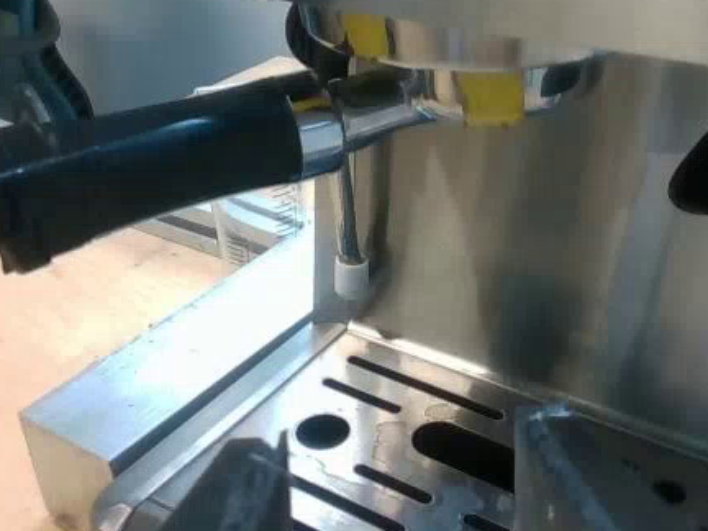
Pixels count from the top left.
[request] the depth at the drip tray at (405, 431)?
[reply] about 0.347m
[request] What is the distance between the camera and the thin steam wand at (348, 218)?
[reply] about 0.369m
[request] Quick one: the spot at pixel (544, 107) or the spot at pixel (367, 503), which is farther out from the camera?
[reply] the spot at pixel (367, 503)
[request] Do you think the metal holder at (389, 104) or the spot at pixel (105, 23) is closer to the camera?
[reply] the metal holder at (389, 104)
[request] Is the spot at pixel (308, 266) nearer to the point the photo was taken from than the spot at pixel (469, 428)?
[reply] no
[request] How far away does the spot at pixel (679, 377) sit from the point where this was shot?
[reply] about 0.325m
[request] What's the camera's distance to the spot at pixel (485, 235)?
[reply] about 0.345m
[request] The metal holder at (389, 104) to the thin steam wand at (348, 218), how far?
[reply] about 0.077m
